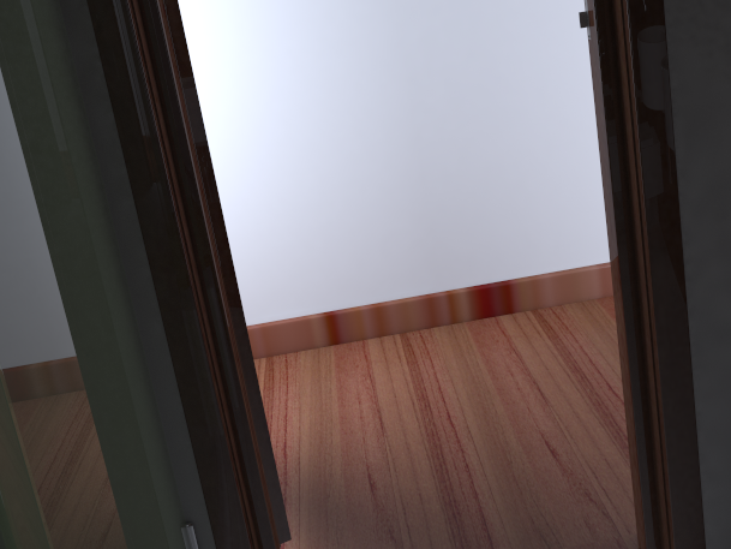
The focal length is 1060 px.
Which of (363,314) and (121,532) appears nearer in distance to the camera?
(121,532)

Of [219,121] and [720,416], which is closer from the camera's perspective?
[720,416]

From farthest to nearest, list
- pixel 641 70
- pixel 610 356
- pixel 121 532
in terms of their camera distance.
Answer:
pixel 610 356, pixel 641 70, pixel 121 532

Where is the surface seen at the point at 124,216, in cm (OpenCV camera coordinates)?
(-38, -9, 169)

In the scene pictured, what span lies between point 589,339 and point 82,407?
2051mm

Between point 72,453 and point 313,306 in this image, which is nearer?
point 72,453

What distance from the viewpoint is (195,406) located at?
5.85 feet

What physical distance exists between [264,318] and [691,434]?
5.93 ft

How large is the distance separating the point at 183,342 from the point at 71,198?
14.8 inches

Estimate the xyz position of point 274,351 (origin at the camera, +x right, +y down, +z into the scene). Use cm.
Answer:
(-29, 25, 342)

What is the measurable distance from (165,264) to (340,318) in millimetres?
1713

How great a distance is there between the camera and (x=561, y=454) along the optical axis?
2.47 m

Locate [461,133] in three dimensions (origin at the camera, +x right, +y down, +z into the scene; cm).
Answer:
(30, -43, 328)

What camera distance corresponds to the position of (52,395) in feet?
4.00

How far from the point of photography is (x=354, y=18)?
10.4ft

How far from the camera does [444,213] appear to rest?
3.35 meters

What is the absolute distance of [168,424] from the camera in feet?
5.88

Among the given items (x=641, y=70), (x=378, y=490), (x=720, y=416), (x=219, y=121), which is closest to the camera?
(x=641, y=70)

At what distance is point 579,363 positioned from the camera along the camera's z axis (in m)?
2.96

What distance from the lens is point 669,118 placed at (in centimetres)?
169

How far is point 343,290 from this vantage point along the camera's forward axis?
340 centimetres

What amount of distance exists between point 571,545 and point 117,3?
132 cm

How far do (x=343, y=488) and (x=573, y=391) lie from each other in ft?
2.28
